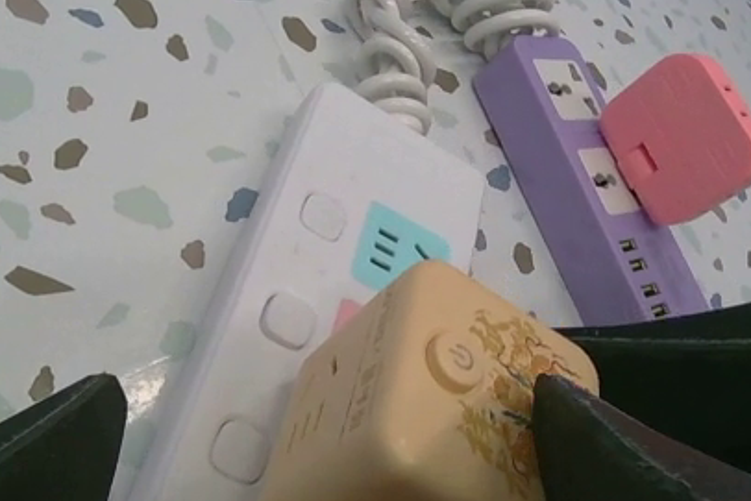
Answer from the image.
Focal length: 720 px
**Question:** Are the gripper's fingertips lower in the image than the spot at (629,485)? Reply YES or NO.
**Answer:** NO

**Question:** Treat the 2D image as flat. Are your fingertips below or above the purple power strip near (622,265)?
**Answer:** below

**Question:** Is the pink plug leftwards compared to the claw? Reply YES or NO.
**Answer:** NO

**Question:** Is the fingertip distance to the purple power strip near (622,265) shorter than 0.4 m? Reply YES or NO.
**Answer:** YES

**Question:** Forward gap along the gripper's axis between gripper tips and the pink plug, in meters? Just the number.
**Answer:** 0.160

